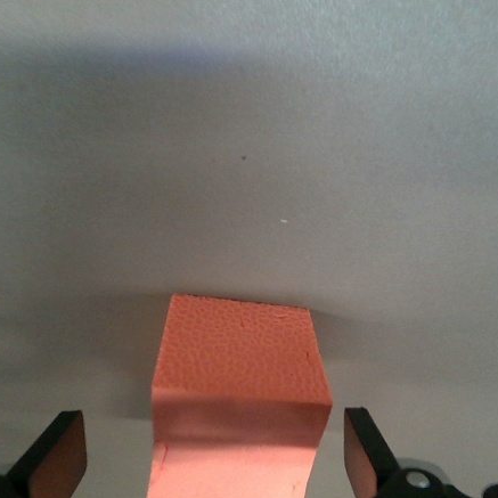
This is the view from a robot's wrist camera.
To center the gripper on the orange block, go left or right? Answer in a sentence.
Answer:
The orange block lies to the gripper's right.
